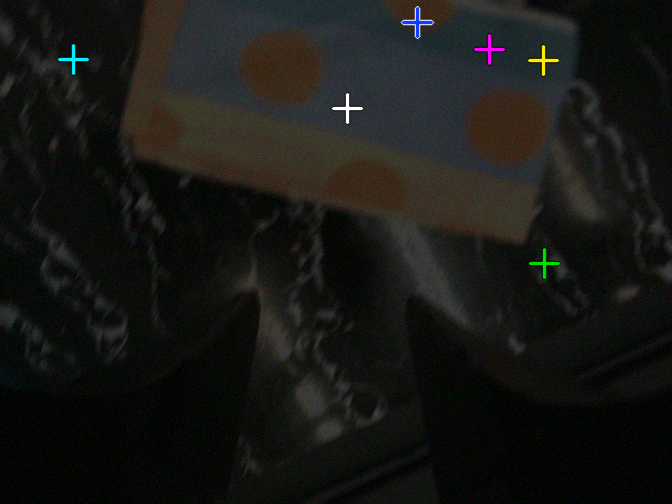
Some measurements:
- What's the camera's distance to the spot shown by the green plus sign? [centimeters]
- 26.6 cm
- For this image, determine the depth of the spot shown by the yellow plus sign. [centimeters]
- 24.1 cm
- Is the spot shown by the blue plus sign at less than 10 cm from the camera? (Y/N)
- N
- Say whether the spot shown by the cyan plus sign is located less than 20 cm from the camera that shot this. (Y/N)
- N
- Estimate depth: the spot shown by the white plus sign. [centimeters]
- 24.8 cm
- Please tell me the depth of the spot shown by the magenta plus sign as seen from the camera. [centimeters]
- 24.1 cm
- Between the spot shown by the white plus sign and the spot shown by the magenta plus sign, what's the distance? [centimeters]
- 8.8 cm
